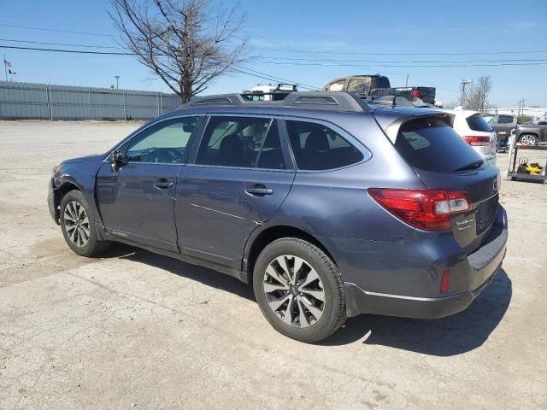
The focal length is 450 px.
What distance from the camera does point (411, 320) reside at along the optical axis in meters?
3.78

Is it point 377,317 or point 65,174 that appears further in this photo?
point 65,174

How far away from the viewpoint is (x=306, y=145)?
336 cm

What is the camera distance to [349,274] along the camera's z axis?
3.03 m

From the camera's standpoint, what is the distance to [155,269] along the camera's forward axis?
15.8 ft

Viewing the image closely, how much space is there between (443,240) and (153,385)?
2.02m

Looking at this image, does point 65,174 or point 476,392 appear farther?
point 65,174

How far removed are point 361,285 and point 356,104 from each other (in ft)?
4.25

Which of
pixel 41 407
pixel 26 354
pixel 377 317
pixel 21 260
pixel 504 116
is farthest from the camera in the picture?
pixel 504 116

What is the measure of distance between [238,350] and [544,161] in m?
17.0

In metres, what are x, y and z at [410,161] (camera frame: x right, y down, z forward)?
(0.90, -0.28, 2.96)

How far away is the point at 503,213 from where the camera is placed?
3947 mm

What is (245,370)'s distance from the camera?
119 inches

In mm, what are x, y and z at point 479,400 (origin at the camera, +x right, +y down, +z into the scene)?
(1242, 1180, 2734)

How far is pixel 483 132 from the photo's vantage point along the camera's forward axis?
30.6 ft

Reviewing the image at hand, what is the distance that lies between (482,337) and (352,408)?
56.6 inches

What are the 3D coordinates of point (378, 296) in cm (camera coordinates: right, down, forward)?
(69, 60, 297)

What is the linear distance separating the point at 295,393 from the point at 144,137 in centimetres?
290

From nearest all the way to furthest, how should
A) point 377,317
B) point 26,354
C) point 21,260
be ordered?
1. point 26,354
2. point 377,317
3. point 21,260

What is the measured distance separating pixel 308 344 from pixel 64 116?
145ft

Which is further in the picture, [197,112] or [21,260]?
[21,260]

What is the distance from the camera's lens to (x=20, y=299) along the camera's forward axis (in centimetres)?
402

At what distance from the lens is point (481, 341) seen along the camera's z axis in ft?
11.3
